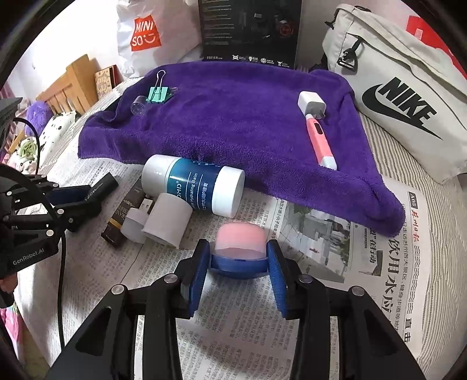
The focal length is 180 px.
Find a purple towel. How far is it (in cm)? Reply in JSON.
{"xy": [237, 115], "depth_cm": 20.0}
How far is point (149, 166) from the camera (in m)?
0.12
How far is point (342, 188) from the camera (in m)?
0.11
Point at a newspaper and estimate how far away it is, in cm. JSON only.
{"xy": [237, 335], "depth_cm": 9.1}
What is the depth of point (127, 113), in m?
0.21
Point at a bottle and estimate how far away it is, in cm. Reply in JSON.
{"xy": [211, 188], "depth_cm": 11.5}
